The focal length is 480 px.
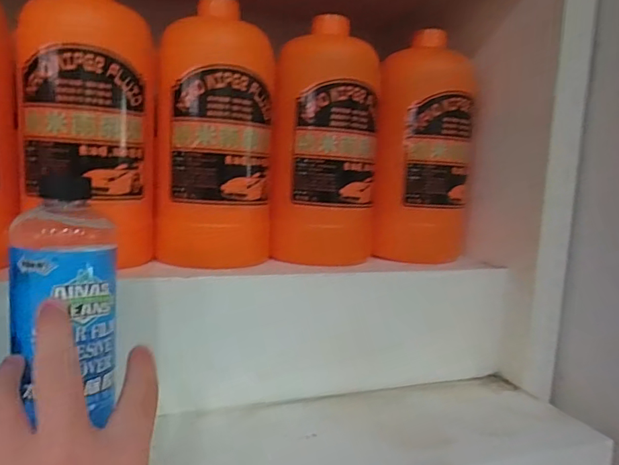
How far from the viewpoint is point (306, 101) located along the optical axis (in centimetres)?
47.4

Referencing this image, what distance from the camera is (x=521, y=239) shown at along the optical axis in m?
0.510

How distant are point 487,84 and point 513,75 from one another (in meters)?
0.039

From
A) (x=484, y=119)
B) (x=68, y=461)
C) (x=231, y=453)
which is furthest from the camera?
(x=484, y=119)

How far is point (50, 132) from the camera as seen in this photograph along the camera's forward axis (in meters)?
0.387

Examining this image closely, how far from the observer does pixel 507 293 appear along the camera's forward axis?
516mm

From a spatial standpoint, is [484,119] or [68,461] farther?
[484,119]

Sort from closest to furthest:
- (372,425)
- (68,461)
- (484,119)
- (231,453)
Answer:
(68,461), (231,453), (372,425), (484,119)

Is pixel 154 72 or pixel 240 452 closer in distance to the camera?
pixel 240 452

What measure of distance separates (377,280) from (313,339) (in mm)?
96

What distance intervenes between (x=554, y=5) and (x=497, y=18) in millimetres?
74

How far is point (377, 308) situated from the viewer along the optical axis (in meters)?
0.542

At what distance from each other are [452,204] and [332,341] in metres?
0.196

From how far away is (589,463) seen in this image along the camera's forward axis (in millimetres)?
403

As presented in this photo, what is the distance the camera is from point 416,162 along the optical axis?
51.3 cm

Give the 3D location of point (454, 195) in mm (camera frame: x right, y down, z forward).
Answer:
(159, -40, 531)

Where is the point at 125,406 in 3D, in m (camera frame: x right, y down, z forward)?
(-0.101, 0.095, 0.267)

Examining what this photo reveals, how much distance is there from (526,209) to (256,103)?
0.970 ft

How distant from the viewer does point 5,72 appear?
39.3 centimetres

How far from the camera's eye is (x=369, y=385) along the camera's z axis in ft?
1.781

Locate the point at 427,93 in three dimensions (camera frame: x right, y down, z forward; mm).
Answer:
(121, -143, 499)

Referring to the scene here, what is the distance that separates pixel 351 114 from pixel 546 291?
0.877 feet

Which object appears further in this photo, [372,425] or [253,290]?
[253,290]
